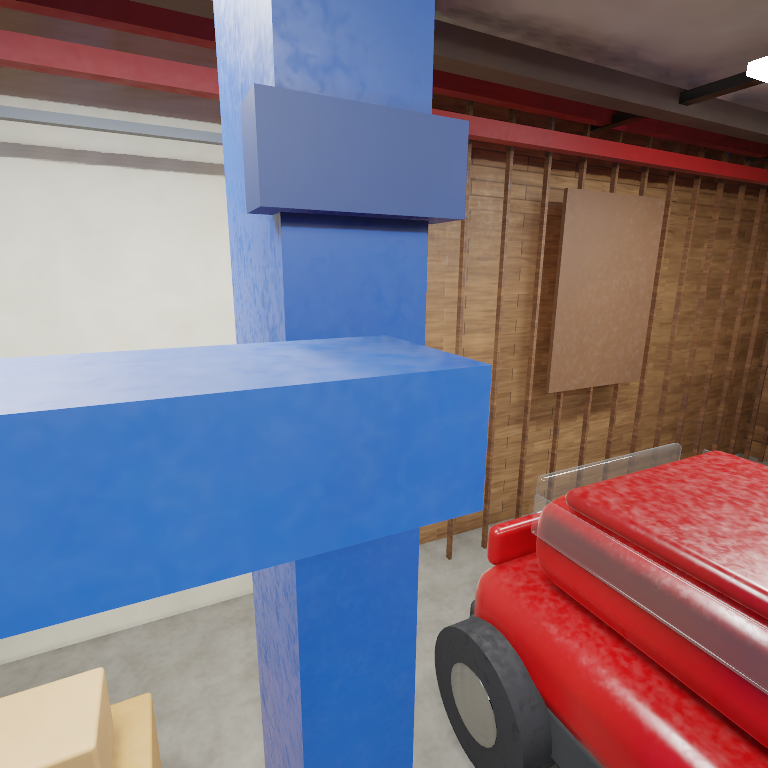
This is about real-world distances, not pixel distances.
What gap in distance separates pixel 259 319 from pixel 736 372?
7.512m

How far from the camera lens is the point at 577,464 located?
5.365m

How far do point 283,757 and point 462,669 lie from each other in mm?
1636

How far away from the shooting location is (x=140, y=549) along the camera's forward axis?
37.6 cm

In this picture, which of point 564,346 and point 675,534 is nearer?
point 675,534

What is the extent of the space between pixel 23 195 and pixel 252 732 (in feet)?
11.051

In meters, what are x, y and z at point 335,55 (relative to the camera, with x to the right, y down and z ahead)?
(-0.071, -0.483, 0.688)

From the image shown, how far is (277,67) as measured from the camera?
2.156ft

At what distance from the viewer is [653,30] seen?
8.930ft

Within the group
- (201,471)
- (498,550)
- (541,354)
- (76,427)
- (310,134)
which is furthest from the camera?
(541,354)

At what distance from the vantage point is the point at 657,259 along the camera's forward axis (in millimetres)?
4784

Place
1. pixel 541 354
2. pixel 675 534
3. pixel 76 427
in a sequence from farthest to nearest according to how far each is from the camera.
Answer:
pixel 541 354 → pixel 675 534 → pixel 76 427

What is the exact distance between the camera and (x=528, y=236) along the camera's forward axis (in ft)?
14.260

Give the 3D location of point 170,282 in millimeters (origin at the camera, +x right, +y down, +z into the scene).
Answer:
(-1422, -676, 3113)

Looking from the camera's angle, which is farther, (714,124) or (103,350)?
(714,124)

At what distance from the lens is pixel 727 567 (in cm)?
169.1

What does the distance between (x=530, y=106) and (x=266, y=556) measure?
392.2 cm

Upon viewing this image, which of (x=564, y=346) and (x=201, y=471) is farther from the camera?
(x=564, y=346)

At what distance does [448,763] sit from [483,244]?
3710 mm

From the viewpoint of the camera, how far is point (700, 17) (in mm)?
2579

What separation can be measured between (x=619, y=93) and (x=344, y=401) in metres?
3.638

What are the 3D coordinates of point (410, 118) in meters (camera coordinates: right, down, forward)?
(0.040, -0.402, 0.707)

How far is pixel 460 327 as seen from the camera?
382.9cm
